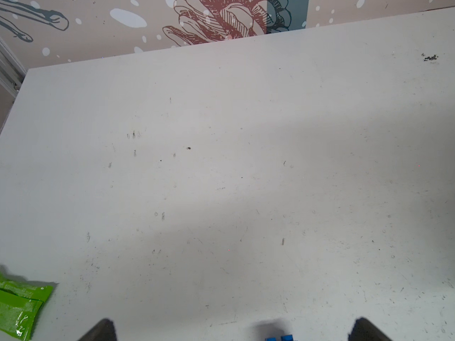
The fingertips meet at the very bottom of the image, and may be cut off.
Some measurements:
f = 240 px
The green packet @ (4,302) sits 307 millimetres from the gripper's fingertips.
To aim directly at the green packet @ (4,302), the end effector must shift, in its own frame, down.
